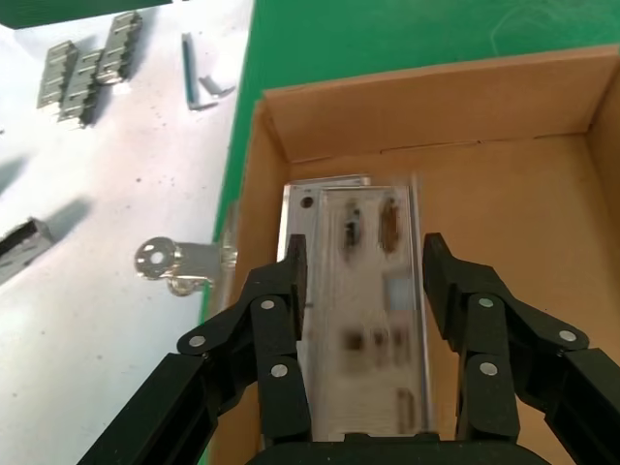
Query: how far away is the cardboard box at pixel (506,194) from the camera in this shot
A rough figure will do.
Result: 21 centimetres
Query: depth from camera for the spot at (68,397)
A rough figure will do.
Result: 35 centimetres
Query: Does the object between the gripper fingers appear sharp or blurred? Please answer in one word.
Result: Blurred
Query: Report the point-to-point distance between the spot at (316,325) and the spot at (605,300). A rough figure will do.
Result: 13 centimetres
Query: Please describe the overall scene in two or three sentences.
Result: A black gripper reaches into an open brown cardboard box, with a transparent rectangular object between its fingers. A shiny metal clip is at the left edge of the box, and several small metal parts lie on a white surface to the left. A green surface is visible behind the box.
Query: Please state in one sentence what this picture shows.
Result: The picture shows a black two-fingered gripper positioned around a clear, flat rectangular object in an open cardboard box.
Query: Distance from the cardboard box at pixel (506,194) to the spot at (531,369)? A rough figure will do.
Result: 13 centimetres
